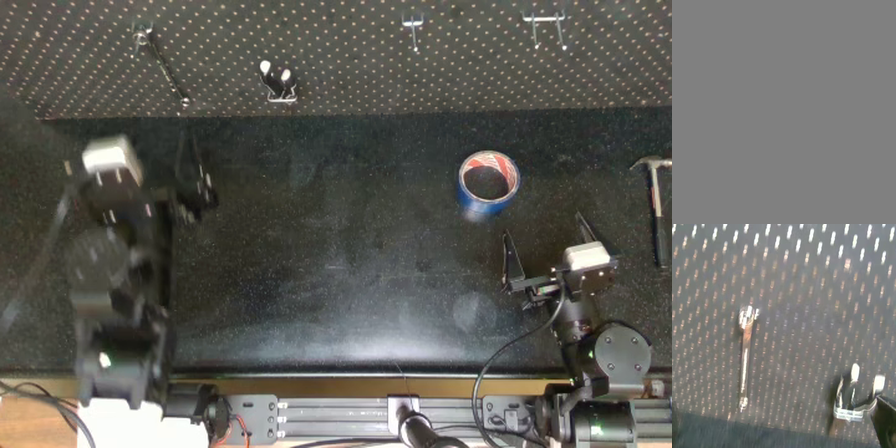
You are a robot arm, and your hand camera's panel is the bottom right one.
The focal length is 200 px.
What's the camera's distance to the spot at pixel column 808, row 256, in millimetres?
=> about 239 millimetres
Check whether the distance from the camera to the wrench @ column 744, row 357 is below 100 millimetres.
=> nope
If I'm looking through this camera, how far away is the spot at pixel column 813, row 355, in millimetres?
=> about 303 millimetres
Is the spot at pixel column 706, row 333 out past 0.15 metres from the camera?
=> yep
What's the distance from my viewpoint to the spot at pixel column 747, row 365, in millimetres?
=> about 318 millimetres
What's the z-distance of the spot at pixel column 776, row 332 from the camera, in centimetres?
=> about 28.8 centimetres
